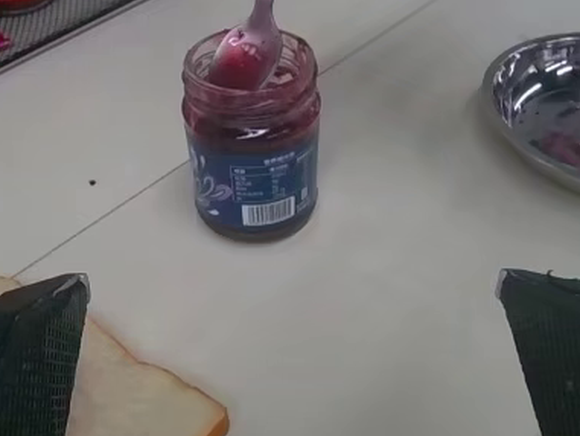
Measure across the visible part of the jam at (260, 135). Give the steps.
Physical size ≈ 5.3 cm
Edges: (188, 135), (317, 135)
Apparent size = 317 - 188 = 129 px
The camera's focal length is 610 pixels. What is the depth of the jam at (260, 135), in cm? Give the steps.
Depth = focal length · physical size / apparent size = 610 · 5.3 / 129 = 25.1 cm
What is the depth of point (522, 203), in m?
0.287
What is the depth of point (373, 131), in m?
0.333
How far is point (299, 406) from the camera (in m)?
0.222
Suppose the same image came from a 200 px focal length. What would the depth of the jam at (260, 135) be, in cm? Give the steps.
Depth = focal length · physical size / apparent size = 200 · 5.3 / 129 = 8.2 cm
